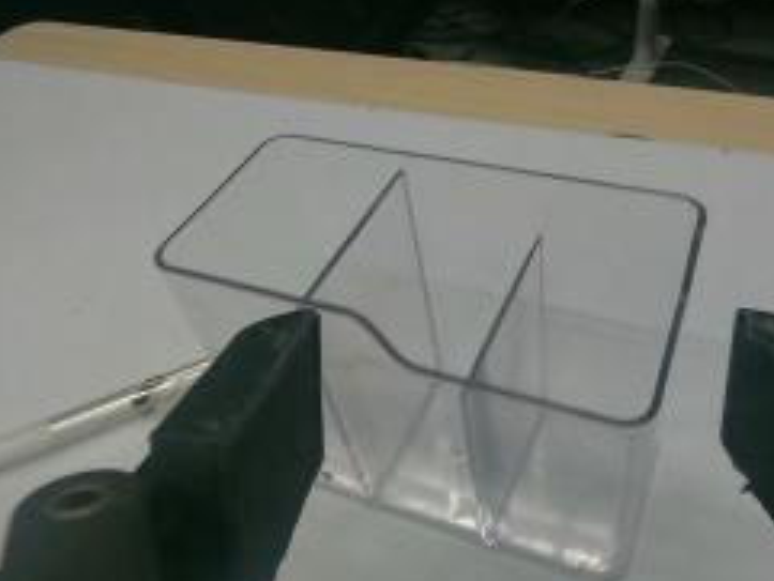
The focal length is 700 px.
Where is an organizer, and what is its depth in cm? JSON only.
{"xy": [435, 255], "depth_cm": 22.6}
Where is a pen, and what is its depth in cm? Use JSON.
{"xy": [152, 393], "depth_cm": 26.9}
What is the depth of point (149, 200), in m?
0.374
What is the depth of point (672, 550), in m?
0.216
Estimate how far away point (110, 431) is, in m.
0.269
